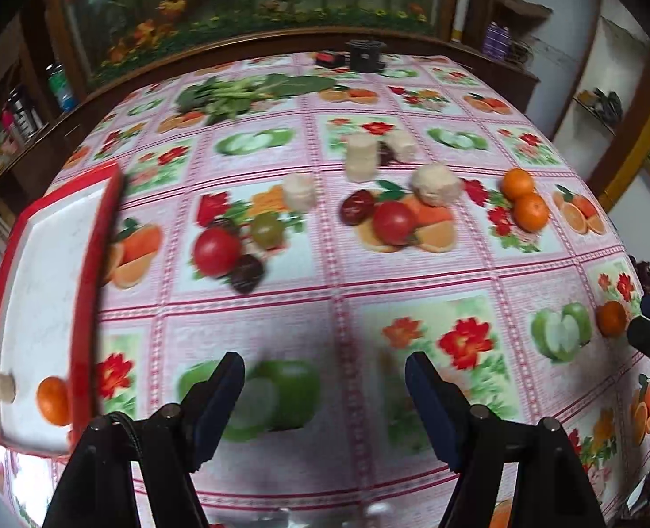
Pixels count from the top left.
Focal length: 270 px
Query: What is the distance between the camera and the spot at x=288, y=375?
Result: Somewhere near 0.141 metres.
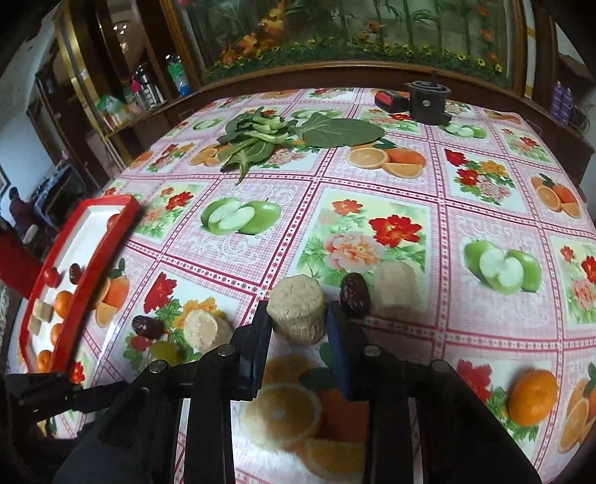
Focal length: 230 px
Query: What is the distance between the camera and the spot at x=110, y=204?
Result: Somewhere near 0.266 metres.
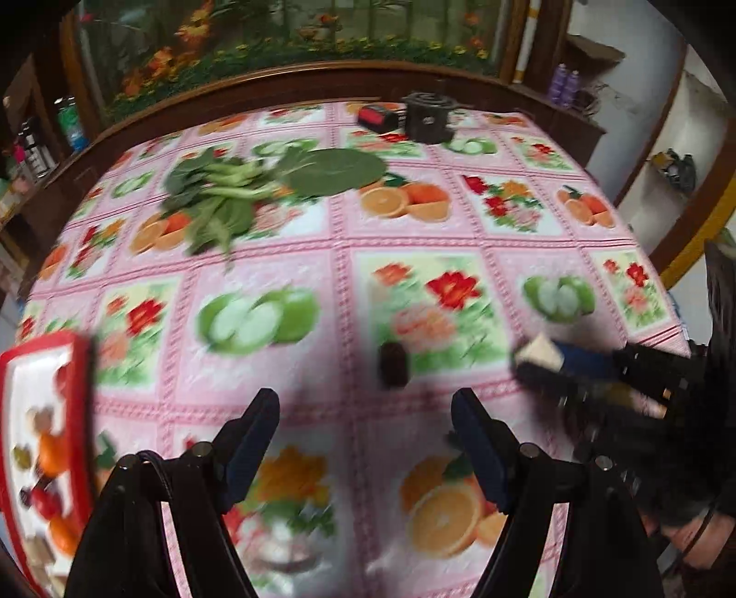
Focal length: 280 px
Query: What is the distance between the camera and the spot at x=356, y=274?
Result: Somewhere near 0.195 metres.
